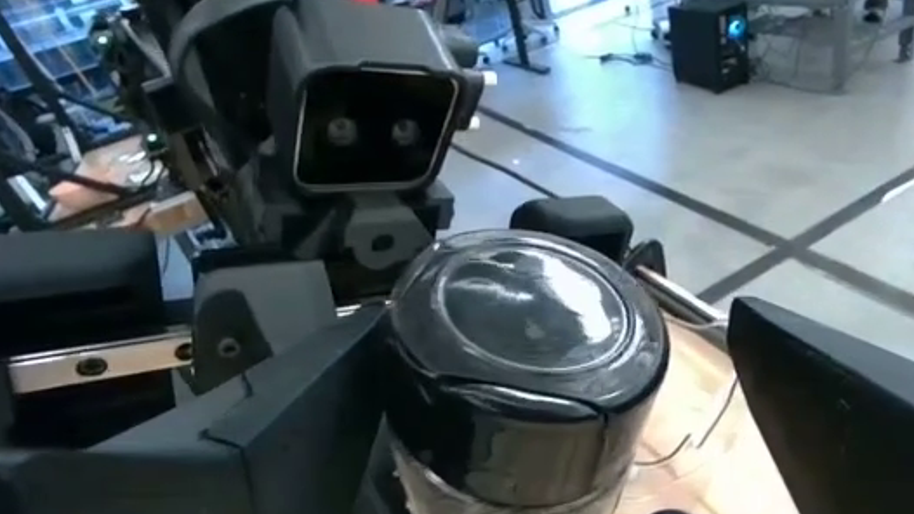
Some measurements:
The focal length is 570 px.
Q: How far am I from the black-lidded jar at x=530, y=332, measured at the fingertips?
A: roughly 0.03 m
